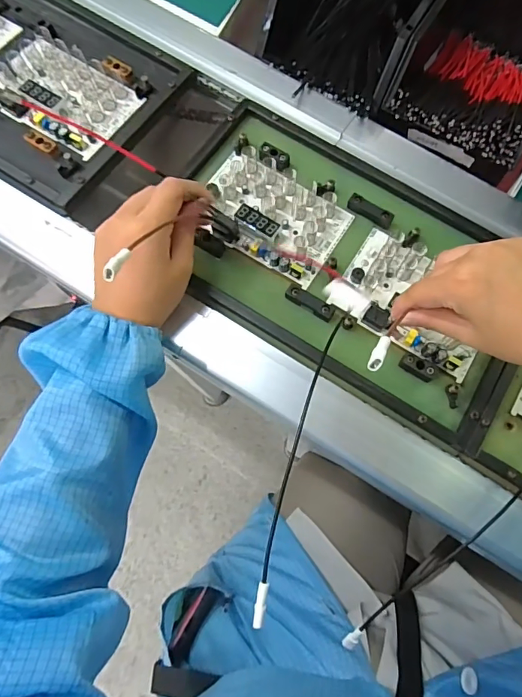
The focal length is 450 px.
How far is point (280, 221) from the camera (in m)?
0.407
